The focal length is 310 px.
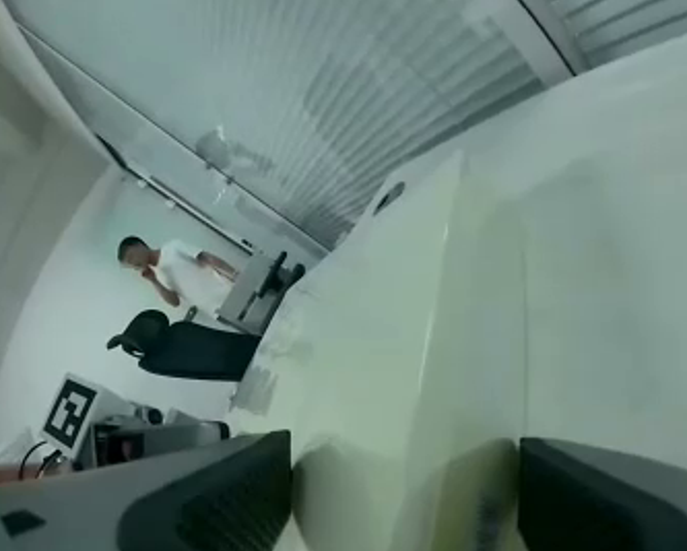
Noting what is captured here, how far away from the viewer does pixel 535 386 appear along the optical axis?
10.6 centimetres

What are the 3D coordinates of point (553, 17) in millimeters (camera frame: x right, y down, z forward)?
(175, -233, 188)

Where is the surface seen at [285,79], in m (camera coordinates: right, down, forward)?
(-0.108, -0.332, 0.487)

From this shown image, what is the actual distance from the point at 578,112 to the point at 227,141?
86.9cm

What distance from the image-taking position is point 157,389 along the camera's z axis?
2.65 m

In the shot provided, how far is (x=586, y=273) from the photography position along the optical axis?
111 mm

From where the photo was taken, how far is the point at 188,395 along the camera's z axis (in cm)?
273.3

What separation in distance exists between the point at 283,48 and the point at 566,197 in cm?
46.7

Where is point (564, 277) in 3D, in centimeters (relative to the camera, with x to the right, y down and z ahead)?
(10.1, 0.1, 12.1)

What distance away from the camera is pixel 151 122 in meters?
1.02

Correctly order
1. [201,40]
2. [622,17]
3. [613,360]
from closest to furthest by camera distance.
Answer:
[613,360] < [622,17] < [201,40]

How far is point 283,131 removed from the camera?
64.3 centimetres

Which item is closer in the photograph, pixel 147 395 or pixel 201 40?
pixel 201 40

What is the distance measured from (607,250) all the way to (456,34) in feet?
0.95

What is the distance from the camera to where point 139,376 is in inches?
102.32

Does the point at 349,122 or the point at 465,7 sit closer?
the point at 465,7

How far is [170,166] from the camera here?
1413 mm

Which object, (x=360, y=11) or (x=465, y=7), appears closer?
(x=465, y=7)

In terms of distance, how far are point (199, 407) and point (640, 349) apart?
3282 millimetres

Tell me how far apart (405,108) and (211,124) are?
0.63m

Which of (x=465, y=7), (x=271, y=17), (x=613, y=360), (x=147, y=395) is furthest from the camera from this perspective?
(x=147, y=395)

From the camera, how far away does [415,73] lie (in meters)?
0.34

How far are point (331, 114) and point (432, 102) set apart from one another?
0.673 feet
